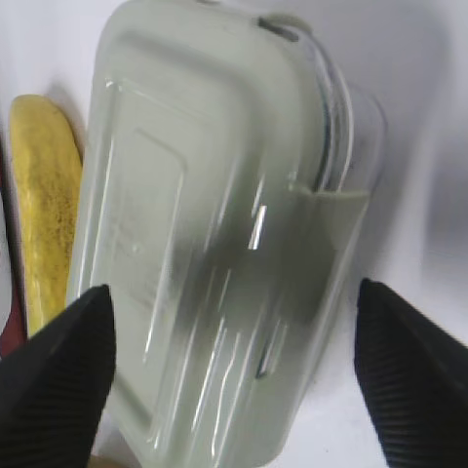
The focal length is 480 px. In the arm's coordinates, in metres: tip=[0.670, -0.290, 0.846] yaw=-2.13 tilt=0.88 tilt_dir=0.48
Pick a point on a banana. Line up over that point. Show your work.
Banana: at (46, 158)
Going straight down, the gripper lands at: (254, 311)
Error right in the image ~ -0.190 m
Error up in the image ~ 0.055 m
Image right, in the arm's axes = (cos(yaw), sin(yaw)) = (cos(-2.13), sin(-2.13)) = (-0.531, -0.848)
Image up, in the arm's axes = (-sin(yaw), cos(yaw)) = (0.848, -0.531)
Move = error right * image right + error up * image up = -0.190 * (-0.531, -0.848) + 0.055 * (0.848, -0.531) = (0.148, 0.132) m
Target = tip + move = (0.670, -0.290) + (0.148, 0.132) = (0.818, -0.158) m
Length of the move = sqrt(0.148**2 + 0.132**2) = 0.198 m
Lined up before moving (within 0.02 m)? 0.198 >= 0.02, so no
